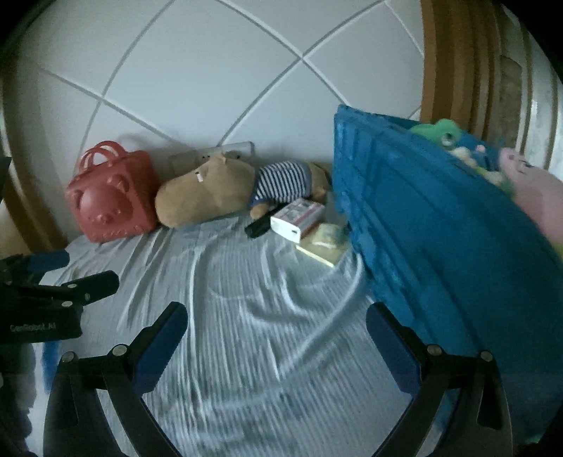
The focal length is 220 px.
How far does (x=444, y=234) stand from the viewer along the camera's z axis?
0.148 meters

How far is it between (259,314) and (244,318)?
0.091ft

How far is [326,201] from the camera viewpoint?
0.615 meters

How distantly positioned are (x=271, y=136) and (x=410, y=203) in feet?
1.644

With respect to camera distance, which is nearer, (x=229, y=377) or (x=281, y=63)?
(x=229, y=377)

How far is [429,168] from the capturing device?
0.523 ft

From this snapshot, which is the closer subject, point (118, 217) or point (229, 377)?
point (229, 377)

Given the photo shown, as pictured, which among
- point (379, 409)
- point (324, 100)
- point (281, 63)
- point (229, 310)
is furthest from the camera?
point (324, 100)

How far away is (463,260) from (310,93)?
23.41 inches

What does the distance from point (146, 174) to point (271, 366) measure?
539 mm

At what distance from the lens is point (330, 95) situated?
1.750 feet

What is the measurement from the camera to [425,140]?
171 mm

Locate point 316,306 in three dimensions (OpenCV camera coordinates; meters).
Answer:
(0.071, 0.122, 0.378)

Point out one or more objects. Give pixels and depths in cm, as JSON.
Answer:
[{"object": "brown plush toy", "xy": [208, 190], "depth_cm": 49.5}, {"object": "blue crate", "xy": [440, 239], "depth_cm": 15.5}, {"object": "grey-white striped cloth", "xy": [229, 316], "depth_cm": 37.0}, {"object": "red bear-face bag", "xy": [113, 197], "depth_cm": 43.9}, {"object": "white box", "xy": [297, 220], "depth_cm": 49.8}]

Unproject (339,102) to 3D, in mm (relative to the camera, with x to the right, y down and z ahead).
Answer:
(191, -416, 551)

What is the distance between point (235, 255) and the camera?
0.485 meters

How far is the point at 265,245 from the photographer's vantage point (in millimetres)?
505

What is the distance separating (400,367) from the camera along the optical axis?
0.067 metres
